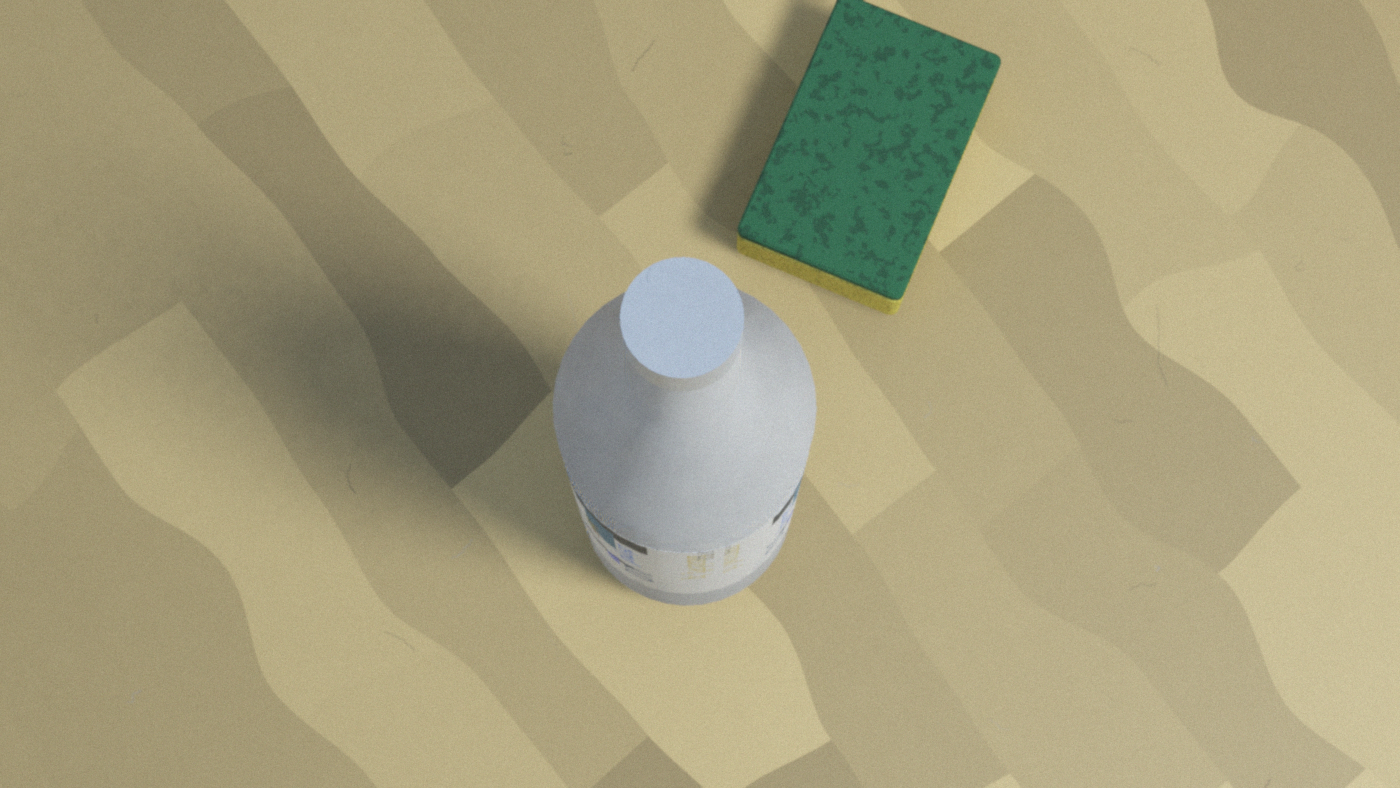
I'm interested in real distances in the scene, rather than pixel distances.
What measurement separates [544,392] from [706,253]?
0.260 ft

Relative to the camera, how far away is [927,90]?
34.76 inches

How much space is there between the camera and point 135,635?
2.872ft

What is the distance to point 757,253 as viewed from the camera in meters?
0.89

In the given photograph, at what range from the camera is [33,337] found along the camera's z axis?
0.90 m

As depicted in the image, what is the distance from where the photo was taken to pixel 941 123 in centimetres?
88.1

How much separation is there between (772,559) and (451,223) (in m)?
0.17

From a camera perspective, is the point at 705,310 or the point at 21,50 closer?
the point at 705,310

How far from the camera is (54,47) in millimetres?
918

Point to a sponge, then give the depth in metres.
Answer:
(867, 154), 0.878 metres

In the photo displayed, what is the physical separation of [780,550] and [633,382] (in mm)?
265

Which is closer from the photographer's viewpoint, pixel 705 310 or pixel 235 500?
pixel 705 310

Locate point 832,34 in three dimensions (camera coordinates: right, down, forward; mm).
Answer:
(48, -131, 887)

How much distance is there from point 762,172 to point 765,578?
14.6 cm

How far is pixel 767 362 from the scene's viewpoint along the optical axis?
0.67 meters

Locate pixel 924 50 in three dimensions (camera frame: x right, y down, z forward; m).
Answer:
(0.082, -0.125, 0.886)

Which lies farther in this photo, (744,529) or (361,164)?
(361,164)

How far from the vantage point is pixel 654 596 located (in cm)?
86.5
